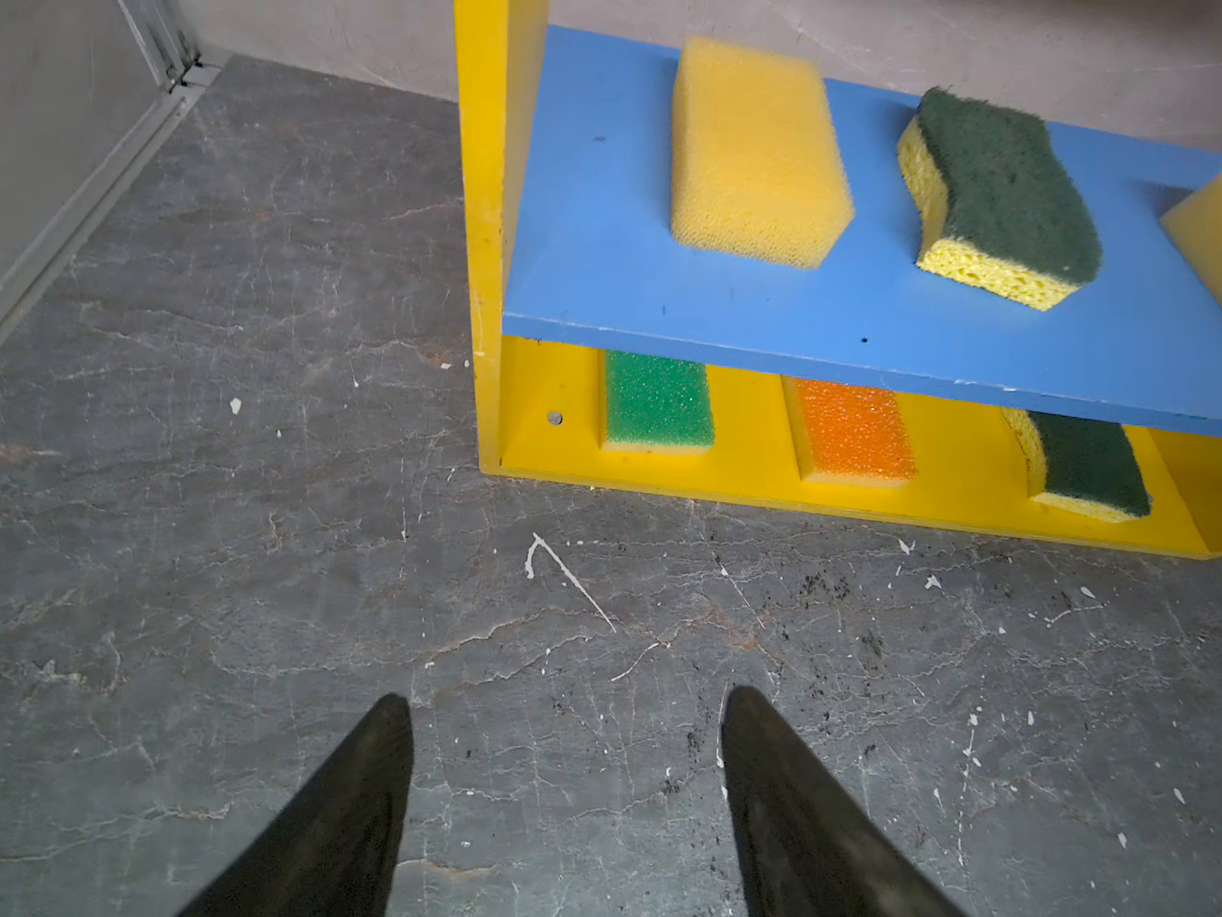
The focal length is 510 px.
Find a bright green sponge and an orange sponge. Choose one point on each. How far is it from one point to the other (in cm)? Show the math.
Bright green sponge: pixel (659, 412), depth ≈ 31.9 cm
Orange sponge: pixel (848, 428), depth ≈ 33.3 cm
Gap across the image ≈ 12.5 cm
Depth gap = 33.3 - 31.9 = 1.4 cm
Total distance = √(gap across the image² + depth gap²) = √(12.5² + 1.4²) = 12.6 cm
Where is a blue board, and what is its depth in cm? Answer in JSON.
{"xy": [1138, 354], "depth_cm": 23.2}
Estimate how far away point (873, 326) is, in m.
0.22
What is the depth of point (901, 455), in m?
0.33
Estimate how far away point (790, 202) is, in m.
0.21
